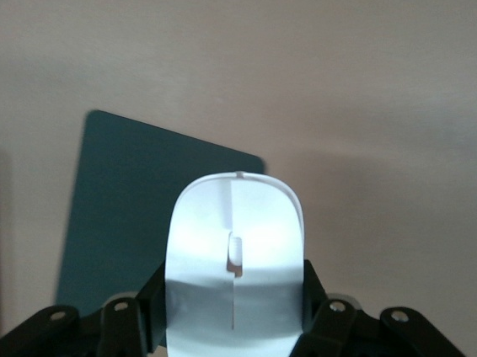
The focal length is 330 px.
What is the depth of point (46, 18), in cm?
27.0
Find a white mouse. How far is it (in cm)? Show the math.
Location: (234, 261)
Opposite edges: (165, 266), (302, 266)
Size in the image = 302 - 165 = 137 px
Physical size ≈ 5.3 cm
Distance = focal length × physical size / size in the image = 330 × 5.3 / 137 = 12.8 cm
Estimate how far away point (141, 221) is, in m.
0.295
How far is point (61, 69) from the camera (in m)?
0.277
